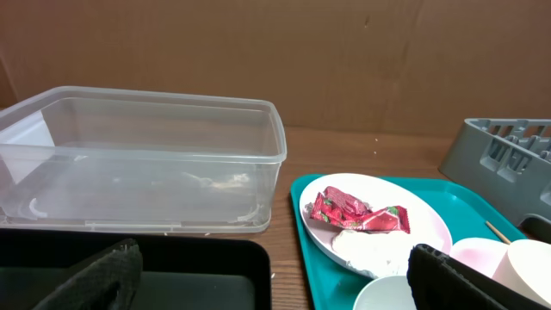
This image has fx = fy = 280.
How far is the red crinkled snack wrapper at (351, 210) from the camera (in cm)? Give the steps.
Actual size ~ 11.8 cm
Opposite edges: (315, 201), (409, 227)
Size in pixels = sqrt((409 - 315)**2 + (227 - 201)**2) = 98 px
Depth = focal length * actual size / size in pixels = 280 * 11.8 / 98 = 33.7 cm
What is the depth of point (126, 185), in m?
0.29
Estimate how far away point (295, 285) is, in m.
0.28
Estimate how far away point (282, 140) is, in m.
0.33
